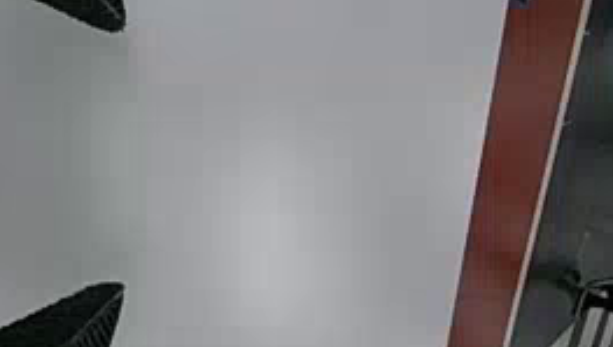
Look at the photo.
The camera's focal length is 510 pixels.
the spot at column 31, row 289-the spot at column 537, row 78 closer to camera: spot at column 31, row 289
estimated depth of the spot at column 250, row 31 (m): 0.28
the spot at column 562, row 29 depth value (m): 2.44
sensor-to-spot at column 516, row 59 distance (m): 2.22
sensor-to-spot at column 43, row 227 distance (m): 0.24
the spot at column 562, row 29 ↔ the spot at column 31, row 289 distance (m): 2.72
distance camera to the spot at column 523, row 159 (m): 2.62
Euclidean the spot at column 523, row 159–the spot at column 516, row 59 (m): 0.63
